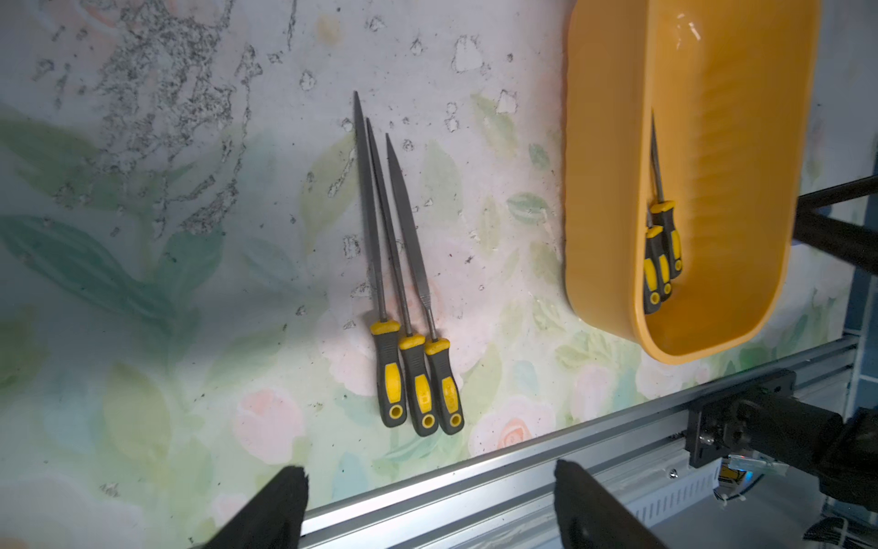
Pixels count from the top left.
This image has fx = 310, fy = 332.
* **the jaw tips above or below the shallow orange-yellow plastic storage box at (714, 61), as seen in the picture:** below
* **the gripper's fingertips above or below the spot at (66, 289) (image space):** below
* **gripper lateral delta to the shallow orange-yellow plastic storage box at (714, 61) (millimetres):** right: 216
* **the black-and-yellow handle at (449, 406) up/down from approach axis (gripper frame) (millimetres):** down: 62
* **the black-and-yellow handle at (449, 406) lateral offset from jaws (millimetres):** right: 12
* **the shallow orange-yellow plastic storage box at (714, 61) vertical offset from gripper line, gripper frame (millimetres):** up: 127
